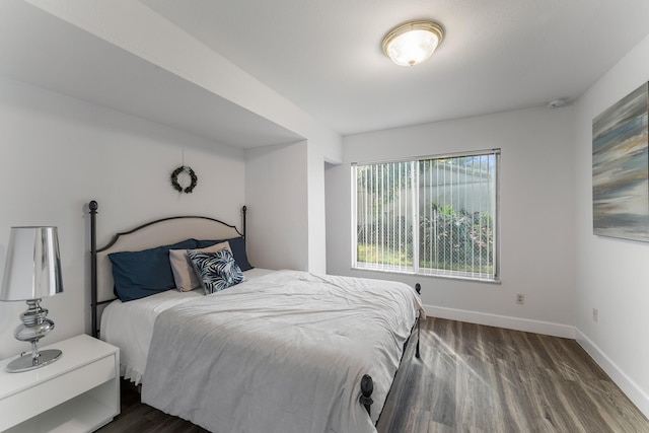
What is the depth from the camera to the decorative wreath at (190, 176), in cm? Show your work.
Opposite edges: (183, 165), (183, 193)
True span across the view ≈ 29.2 cm
Span in the image = 193 − 165 = 28 px
Focal length ≈ 280 px
Distance = focal length × true span / span in the image = 280 × 29.2 / 28 = 292.0 cm
